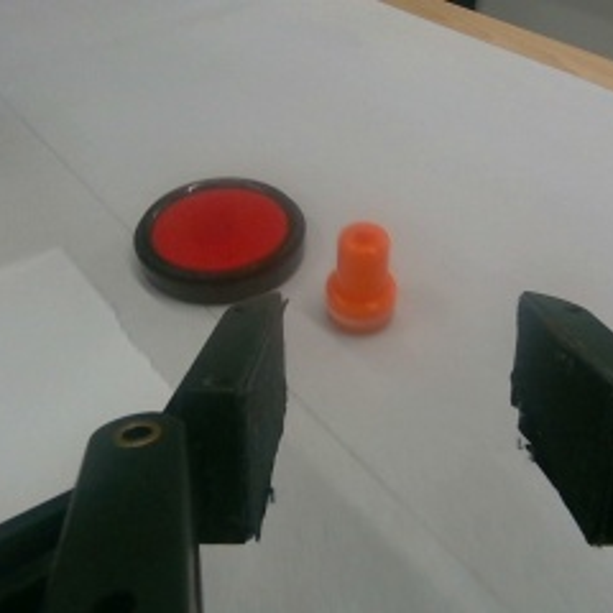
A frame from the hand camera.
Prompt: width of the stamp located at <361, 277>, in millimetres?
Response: Approximately 24 mm.

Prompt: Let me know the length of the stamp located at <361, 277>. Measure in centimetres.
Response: Approximately 4.0 cm.

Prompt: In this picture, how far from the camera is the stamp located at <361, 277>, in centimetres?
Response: Approximately 19.2 cm.

